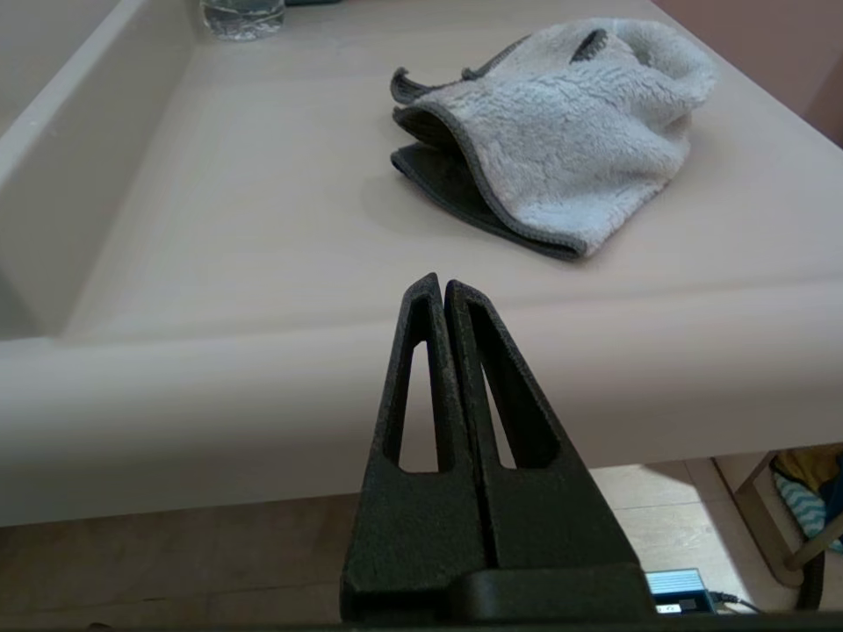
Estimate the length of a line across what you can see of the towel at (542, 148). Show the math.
Real size ≈ 13.5 cm
Edge pixels: (416, 183), (701, 104)
Size in pixels = √((701 − 416)² + (183 − 104)²) = 296 px
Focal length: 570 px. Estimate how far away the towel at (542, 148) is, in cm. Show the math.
Depth = focal length × real size / size in pixels = 570 × 13.5 / 296 = 26.0 cm
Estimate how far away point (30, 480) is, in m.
0.212
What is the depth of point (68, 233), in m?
0.236
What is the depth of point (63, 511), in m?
0.228
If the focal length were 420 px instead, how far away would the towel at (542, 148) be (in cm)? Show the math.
Depth = focal length × real size / size in pixels = 420 × 13.5 / 296 = 19.2 cm
